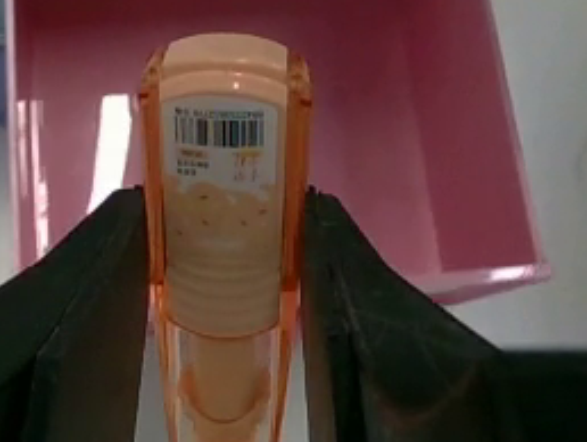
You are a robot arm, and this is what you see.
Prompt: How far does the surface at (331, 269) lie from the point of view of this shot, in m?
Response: approx. 0.108 m

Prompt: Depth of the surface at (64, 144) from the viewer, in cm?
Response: approx. 30.7 cm

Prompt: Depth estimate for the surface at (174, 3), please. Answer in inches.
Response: approx. 12.6 in

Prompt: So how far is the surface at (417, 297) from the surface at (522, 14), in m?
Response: approx. 0.396 m

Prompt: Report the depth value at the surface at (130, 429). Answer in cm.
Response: approx. 12.2 cm

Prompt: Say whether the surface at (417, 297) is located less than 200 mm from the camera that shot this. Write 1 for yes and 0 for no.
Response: 1

